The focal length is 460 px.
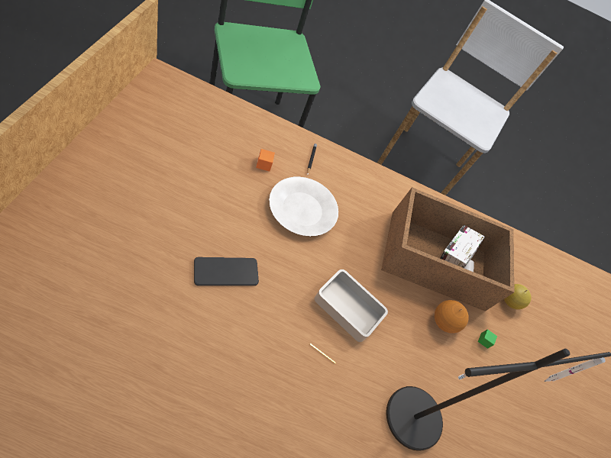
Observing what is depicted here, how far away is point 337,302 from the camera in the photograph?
1109mm

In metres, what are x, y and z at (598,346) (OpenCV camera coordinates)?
(0.799, 0.320, 1.266)

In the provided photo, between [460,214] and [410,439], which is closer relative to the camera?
[410,439]

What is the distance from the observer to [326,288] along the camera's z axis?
1.120 m

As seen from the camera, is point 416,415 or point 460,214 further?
point 460,214

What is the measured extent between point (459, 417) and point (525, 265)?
1.750ft

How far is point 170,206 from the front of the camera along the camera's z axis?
1125mm

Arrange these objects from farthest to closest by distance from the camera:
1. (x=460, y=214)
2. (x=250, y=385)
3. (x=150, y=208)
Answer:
(x=460, y=214)
(x=150, y=208)
(x=250, y=385)

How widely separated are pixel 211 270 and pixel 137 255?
0.540 feet

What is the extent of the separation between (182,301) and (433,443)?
0.613 metres

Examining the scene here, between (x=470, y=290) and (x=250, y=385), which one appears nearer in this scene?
(x=250, y=385)

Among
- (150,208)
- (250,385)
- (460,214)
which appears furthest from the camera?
(460,214)

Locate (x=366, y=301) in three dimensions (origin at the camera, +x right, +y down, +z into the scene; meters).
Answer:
(0.149, 0.177, 1.126)

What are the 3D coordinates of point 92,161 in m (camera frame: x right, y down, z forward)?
(-0.520, -0.165, 1.130)

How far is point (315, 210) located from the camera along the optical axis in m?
1.238

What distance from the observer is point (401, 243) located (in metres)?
1.118

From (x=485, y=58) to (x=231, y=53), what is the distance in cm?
125.3

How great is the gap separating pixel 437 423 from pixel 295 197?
2.101 feet

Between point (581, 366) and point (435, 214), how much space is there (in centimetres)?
56.5

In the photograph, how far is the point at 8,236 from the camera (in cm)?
97.7

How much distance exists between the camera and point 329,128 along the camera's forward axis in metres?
2.645

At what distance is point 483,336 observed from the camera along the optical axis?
115.0 centimetres

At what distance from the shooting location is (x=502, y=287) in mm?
1123
